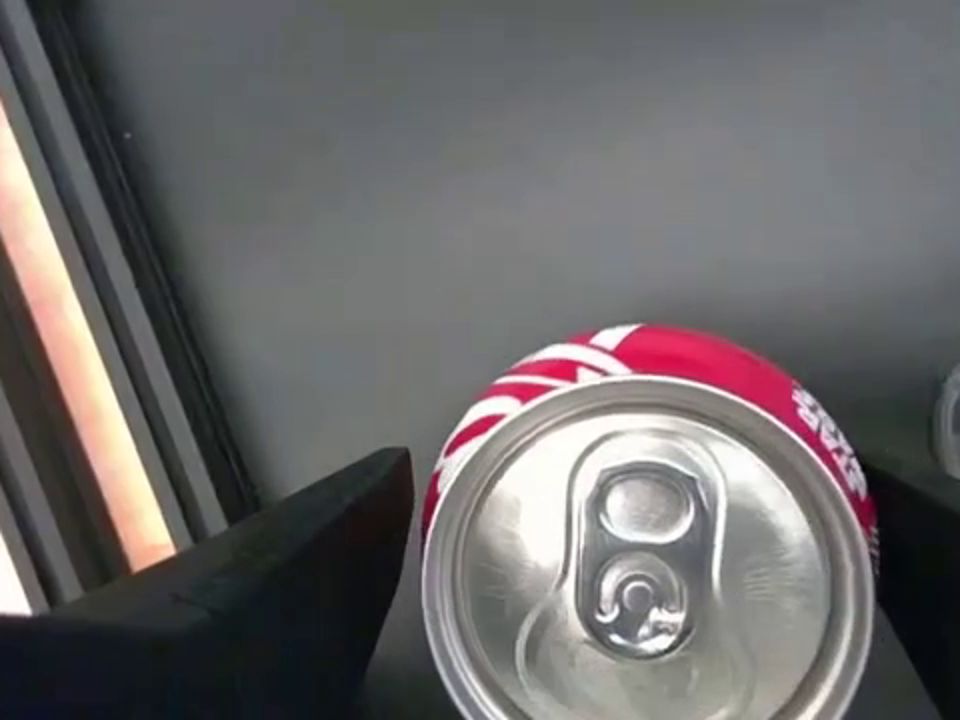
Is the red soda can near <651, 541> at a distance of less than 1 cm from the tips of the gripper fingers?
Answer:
no
